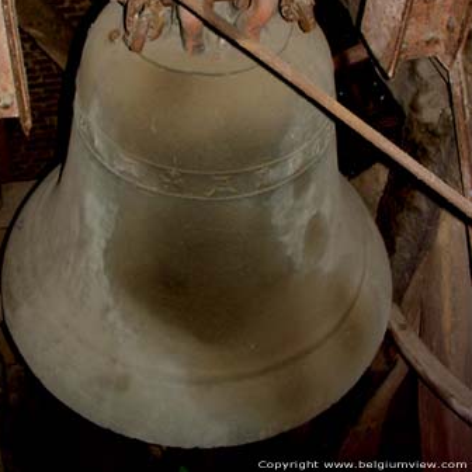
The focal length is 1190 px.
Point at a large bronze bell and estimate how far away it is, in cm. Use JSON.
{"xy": [197, 245], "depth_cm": 284.2}
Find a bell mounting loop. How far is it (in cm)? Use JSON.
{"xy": [299, 3], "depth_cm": 271.2}
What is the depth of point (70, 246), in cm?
307.5
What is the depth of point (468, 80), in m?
3.460
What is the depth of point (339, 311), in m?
3.105
